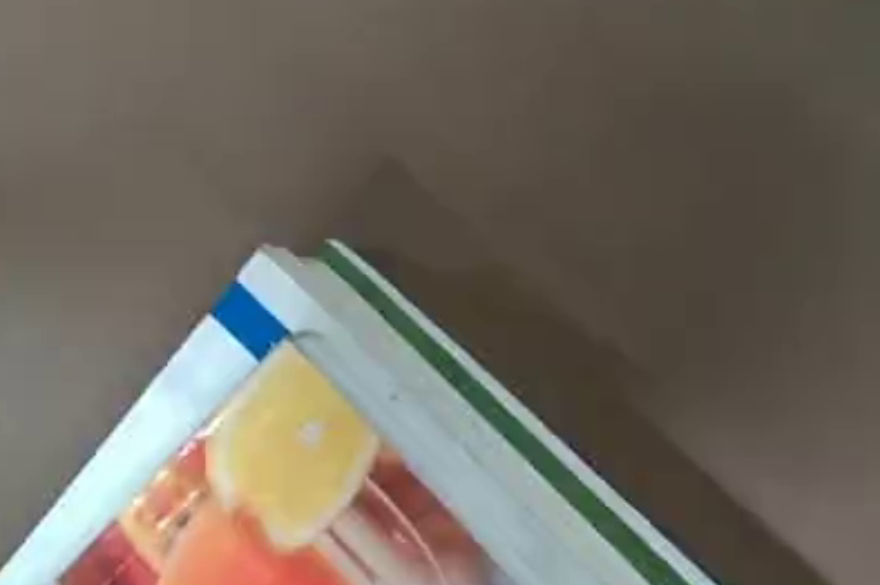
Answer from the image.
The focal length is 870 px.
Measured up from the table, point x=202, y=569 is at 5 centimeters.
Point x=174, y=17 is 0 centimeters above the table.
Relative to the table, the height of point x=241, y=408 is 5 centimeters.
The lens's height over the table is 21 centimeters.
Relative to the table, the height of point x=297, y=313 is 5 centimeters.
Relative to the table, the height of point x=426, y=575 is 5 centimeters.
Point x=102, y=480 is 5 centimeters above the table.
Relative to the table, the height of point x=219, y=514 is 5 centimeters.
